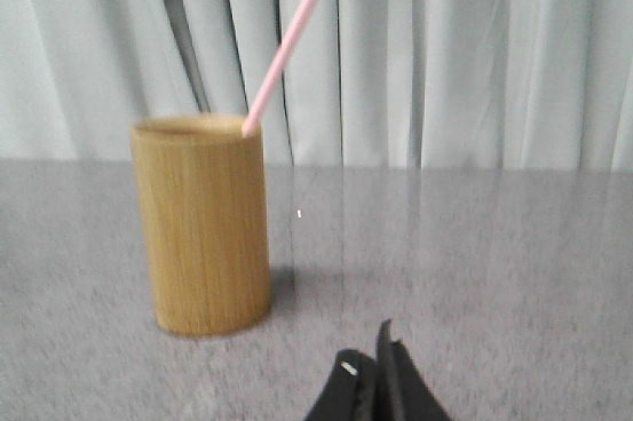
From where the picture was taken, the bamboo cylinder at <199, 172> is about 33.9 cm away.
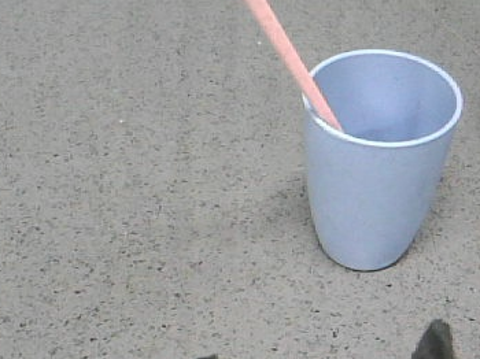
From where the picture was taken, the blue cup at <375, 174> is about 31.6 cm away.
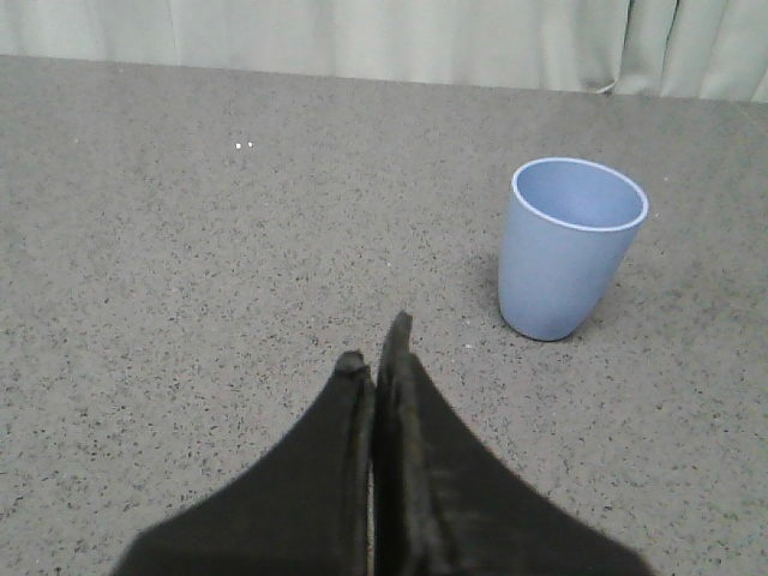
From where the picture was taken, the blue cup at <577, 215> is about 39.3 cm away.
